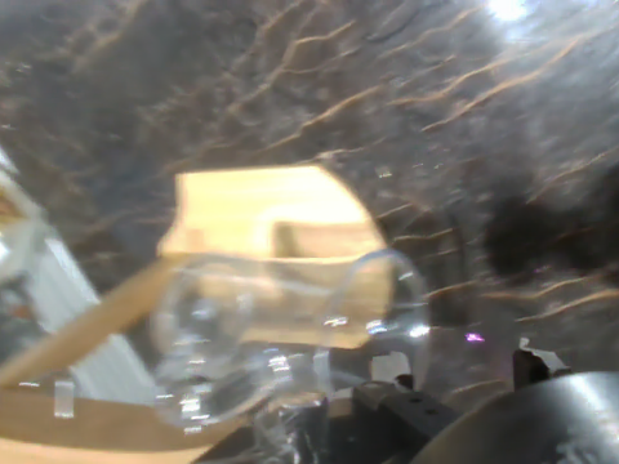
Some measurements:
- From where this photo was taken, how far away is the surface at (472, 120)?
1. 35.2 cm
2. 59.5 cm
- 1
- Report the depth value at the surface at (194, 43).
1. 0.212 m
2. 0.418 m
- 2
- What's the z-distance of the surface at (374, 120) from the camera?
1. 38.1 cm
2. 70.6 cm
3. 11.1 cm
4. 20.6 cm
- 1
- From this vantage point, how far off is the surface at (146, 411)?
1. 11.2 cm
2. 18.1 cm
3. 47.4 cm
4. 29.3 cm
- 4
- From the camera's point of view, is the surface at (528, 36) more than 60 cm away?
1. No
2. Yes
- 1
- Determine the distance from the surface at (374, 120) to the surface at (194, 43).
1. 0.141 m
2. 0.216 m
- 1
